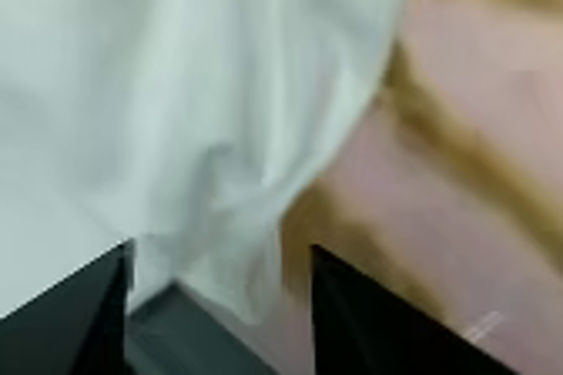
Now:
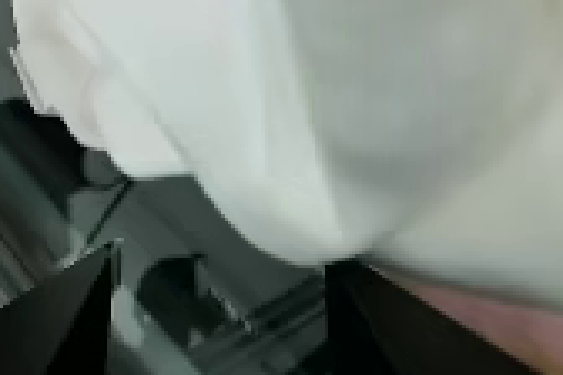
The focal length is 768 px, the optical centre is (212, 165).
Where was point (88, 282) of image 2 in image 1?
on the gripper
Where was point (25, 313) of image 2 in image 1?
on the gripper
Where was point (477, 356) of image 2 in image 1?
on the gripper
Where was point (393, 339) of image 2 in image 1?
on the gripper
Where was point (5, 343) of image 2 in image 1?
on the gripper
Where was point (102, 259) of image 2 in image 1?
on the gripper
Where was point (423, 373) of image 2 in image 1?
on the gripper
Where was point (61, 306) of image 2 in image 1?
on the gripper
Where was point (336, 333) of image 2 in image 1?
on the gripper
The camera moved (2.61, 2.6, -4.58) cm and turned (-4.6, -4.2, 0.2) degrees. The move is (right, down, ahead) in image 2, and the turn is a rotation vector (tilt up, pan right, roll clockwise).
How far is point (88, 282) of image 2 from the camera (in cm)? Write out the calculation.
Match in image 1: it moves with the camera, so can't triangulate
Estimated depth: about 14.1 cm
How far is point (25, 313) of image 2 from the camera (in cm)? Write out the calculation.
Match in image 1: it moves with the camera, so can't triangulate
Estimated depth: about 12.5 cm
